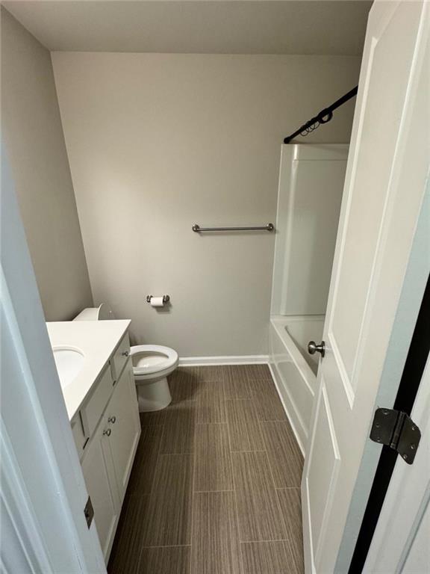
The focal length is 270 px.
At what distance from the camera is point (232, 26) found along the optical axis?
1492mm

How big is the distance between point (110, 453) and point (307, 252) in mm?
1894

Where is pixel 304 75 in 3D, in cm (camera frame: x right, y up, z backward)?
(61, 144, -185)

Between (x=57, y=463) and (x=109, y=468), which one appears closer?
(x=57, y=463)

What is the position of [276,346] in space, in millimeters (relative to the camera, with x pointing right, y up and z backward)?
(516, -498, -2281)

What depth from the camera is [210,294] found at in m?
2.34

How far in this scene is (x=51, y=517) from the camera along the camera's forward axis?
467 millimetres

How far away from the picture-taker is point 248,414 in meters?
1.99

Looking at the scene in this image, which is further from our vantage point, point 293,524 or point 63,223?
point 63,223

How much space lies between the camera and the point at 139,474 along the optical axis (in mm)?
1572

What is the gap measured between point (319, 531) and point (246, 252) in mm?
1719

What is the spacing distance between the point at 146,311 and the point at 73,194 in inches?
41.8

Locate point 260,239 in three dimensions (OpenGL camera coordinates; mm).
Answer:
(373, 385, -2211)

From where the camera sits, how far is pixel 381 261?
1.91 ft

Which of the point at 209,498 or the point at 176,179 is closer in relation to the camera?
the point at 209,498

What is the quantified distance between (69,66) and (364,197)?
6.78 ft

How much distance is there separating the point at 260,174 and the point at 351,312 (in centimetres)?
158

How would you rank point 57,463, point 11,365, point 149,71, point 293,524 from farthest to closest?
point 149,71 > point 293,524 > point 57,463 > point 11,365

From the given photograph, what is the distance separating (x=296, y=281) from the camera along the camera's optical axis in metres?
2.31

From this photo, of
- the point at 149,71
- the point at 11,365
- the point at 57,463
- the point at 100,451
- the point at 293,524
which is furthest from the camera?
the point at 149,71

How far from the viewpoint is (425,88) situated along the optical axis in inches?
17.7

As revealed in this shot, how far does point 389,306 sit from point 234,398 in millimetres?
1840

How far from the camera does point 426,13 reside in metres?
0.46
